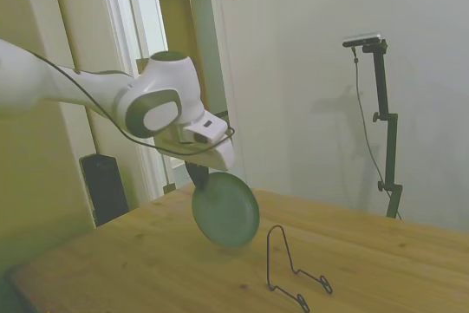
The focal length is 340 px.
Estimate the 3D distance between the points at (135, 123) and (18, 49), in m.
0.200
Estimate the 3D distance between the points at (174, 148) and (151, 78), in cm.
21.2
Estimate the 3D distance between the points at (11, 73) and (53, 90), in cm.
15.2
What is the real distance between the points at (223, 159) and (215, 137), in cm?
5.4
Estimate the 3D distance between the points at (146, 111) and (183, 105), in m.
0.089
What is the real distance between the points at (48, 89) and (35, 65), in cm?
11.4
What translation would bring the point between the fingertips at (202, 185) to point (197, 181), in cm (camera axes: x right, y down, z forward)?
-0.9, -1.3, -2.1
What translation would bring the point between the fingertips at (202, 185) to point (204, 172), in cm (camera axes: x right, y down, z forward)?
1.0, -3.6, -4.0
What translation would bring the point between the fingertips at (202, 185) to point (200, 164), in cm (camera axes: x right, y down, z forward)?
0.6, -5.9, -6.8
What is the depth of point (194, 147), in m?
0.746
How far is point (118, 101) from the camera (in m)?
0.603
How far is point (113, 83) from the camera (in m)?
0.636
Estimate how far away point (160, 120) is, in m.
0.616
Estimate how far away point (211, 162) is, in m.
0.743
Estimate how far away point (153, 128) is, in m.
0.612
